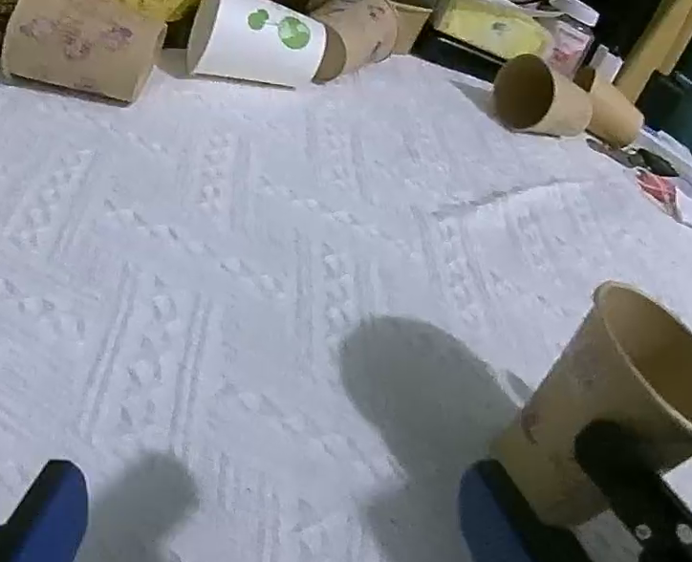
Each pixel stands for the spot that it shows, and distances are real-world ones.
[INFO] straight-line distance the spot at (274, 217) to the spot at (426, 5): 39cm.
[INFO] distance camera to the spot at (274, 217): 30cm.
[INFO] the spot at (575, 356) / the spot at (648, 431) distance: 4cm.
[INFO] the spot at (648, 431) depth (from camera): 17cm.
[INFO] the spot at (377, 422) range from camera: 23cm.
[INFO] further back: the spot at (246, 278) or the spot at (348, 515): The spot at (246, 278).
